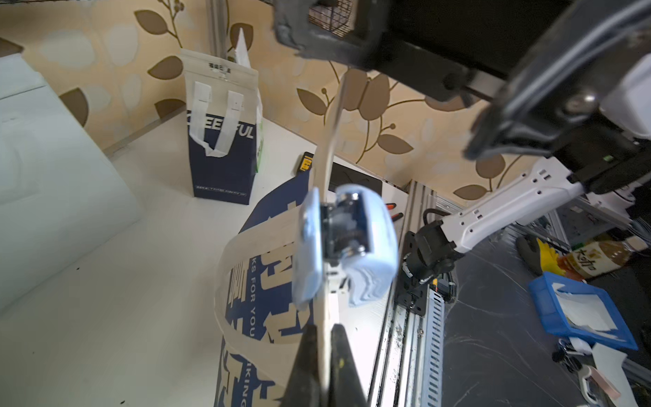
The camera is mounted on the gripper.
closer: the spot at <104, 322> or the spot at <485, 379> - The spot at <104, 322>.
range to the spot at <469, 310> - 54.2 centimetres.
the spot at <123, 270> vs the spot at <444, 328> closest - The spot at <123, 270>.
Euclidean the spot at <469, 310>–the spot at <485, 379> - 12.7 centimetres.
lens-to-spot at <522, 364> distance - 49.7 centimetres.
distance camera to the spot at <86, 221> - 38.7 centimetres.
